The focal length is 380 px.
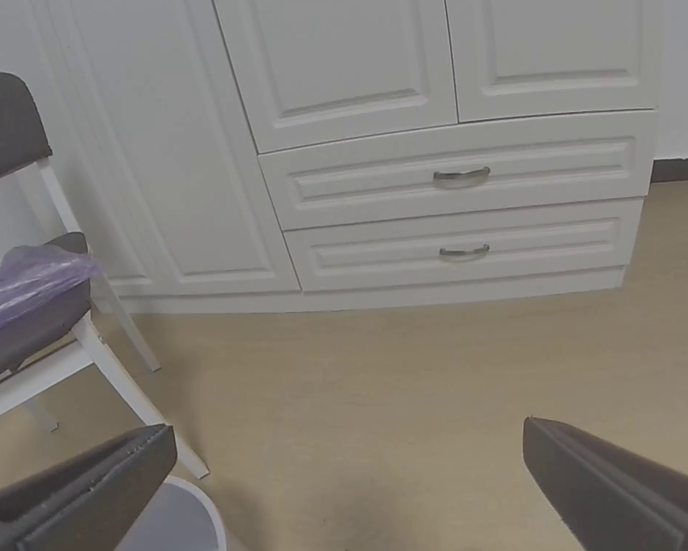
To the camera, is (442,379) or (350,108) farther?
(442,379)

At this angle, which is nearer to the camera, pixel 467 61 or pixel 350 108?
pixel 467 61

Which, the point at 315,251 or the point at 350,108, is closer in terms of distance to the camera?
the point at 350,108

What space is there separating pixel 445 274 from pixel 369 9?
573 mm

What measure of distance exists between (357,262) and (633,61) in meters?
0.695

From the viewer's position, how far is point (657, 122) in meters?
0.555

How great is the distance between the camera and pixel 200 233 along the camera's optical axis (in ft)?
2.921

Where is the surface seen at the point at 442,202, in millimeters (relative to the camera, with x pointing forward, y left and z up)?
(739, -199, 144)

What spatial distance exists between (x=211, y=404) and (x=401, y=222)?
1.922ft

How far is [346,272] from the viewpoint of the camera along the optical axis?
901mm

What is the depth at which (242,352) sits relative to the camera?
93.9cm

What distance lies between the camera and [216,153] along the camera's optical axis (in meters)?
0.748

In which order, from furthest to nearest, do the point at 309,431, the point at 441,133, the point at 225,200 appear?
the point at 225,200
the point at 309,431
the point at 441,133

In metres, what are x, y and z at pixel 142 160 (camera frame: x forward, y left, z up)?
(0.784, 0.466, 0.256)

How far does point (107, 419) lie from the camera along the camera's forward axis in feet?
2.692

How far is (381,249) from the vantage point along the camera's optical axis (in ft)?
2.757

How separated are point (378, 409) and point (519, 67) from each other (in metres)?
0.683

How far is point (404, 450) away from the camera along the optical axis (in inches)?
25.70

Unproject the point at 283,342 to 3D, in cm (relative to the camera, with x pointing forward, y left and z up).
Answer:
(94.2, 15.0, -16.8)

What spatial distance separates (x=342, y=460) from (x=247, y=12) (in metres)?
0.821

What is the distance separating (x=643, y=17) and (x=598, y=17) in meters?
0.090

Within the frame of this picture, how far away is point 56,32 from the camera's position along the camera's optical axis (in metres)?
0.604

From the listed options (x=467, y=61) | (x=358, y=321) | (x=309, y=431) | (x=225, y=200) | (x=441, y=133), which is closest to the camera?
(x=467, y=61)
